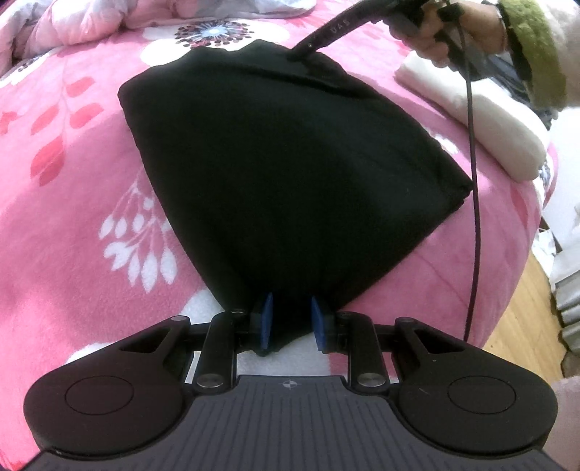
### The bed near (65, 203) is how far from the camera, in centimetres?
16.9 centimetres.

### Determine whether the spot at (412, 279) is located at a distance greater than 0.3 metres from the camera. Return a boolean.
False

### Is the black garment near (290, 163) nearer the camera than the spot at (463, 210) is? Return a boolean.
True

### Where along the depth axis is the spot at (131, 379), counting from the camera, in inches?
2.2 inches.

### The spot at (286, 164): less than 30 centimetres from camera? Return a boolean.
True

